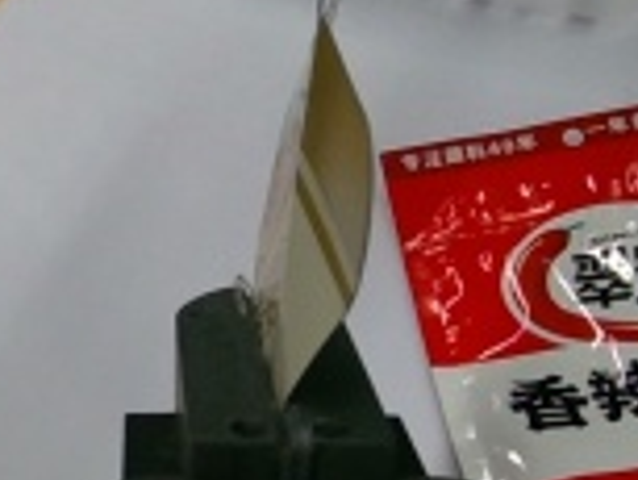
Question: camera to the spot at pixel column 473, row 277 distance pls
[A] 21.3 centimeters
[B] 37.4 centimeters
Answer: B

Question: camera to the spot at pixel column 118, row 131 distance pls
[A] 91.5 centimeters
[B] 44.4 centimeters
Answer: B

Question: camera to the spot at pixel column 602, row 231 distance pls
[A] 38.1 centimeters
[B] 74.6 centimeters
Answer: A

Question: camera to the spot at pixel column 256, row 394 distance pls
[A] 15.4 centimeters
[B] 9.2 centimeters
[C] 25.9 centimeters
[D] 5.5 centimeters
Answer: B

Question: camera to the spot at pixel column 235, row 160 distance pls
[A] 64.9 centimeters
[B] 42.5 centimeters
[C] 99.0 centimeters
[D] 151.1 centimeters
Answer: B

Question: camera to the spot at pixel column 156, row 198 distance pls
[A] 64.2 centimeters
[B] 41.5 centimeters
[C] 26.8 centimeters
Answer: B

